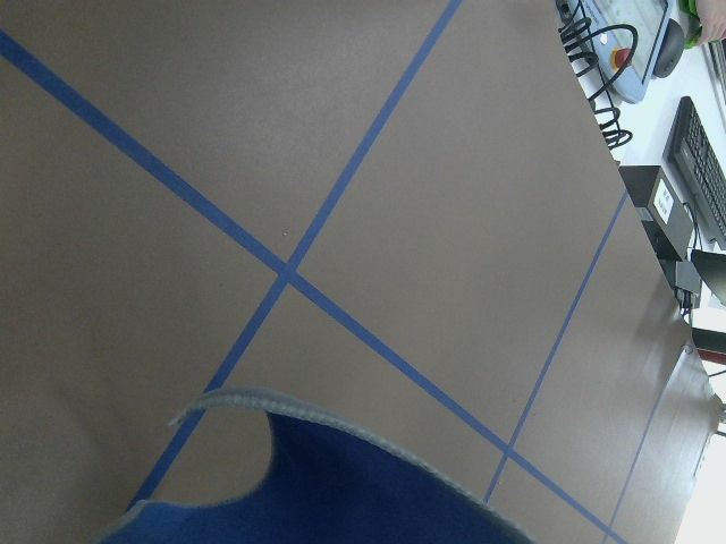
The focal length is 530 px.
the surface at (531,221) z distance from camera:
59.3 centimeters.
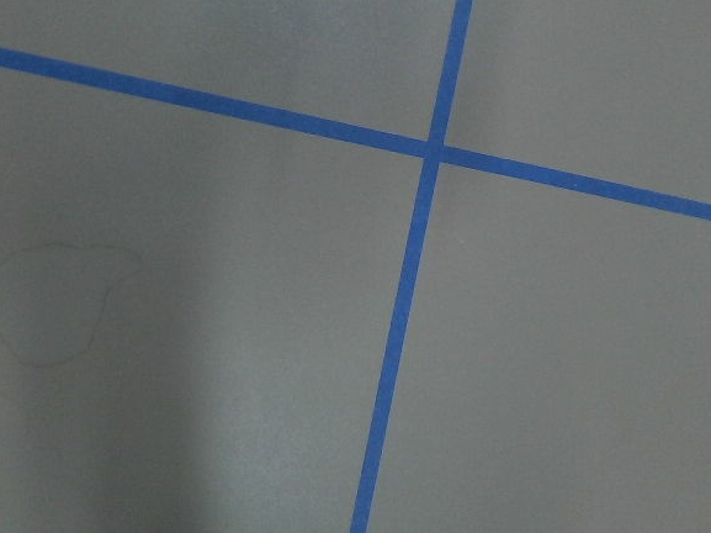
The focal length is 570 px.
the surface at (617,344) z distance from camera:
35.9 centimeters.
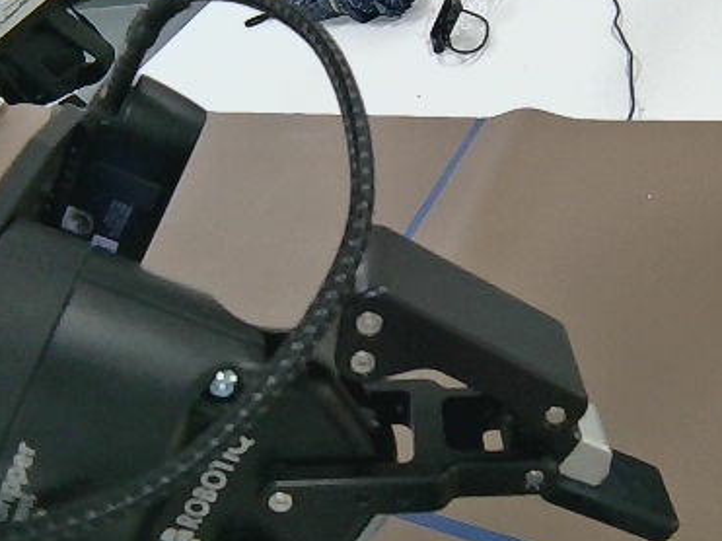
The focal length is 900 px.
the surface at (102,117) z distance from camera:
26.5 centimeters.
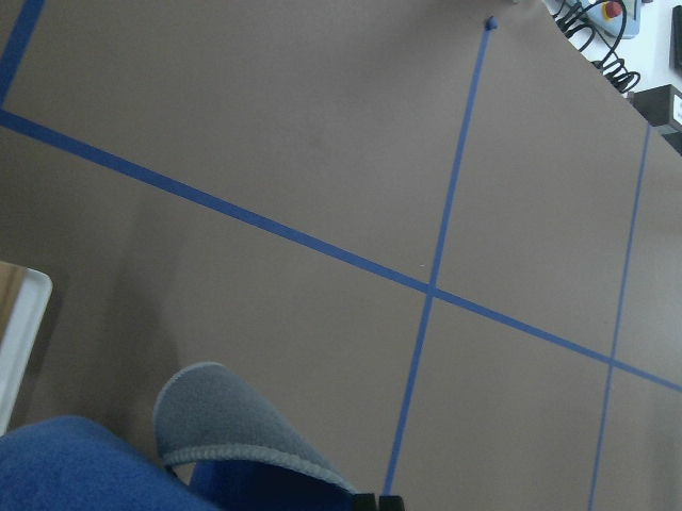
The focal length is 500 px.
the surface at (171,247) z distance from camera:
37.0 centimeters.
